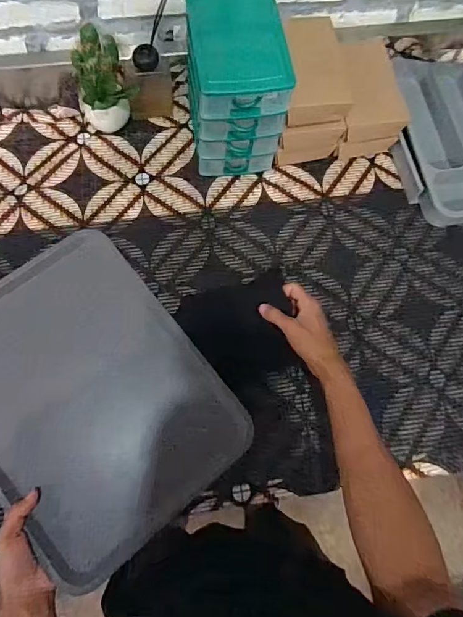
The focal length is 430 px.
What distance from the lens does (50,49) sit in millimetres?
707

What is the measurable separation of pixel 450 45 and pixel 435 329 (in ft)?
1.838

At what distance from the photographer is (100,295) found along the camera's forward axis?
0.562 m

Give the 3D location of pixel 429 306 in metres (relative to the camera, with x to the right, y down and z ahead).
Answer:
(0.324, -0.004, 0.722)

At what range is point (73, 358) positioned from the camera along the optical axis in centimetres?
54.6

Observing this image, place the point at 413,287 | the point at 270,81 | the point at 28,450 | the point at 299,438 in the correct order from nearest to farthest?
the point at 28,450 < the point at 270,81 < the point at 299,438 < the point at 413,287

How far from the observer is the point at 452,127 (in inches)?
32.03

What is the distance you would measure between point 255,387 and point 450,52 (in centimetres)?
74.4

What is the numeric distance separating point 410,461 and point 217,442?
0.959 ft

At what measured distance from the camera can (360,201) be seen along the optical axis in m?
0.777

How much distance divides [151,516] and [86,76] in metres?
0.668

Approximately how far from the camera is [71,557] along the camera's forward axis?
1.611 feet

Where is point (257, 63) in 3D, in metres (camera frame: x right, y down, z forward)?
(0.035, -0.338, 0.574)

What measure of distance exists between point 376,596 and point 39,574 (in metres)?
0.355

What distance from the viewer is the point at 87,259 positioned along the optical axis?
0.567m

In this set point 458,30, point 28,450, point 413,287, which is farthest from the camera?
point 458,30

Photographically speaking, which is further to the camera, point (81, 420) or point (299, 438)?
point (299, 438)

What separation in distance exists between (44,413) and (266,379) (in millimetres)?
307

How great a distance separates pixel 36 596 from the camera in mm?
465

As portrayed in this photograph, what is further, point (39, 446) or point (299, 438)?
point (299, 438)

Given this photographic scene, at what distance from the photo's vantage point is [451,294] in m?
0.735

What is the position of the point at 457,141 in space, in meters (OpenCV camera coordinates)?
(0.417, -0.310, 0.799)

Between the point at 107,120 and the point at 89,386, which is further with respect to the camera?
the point at 107,120
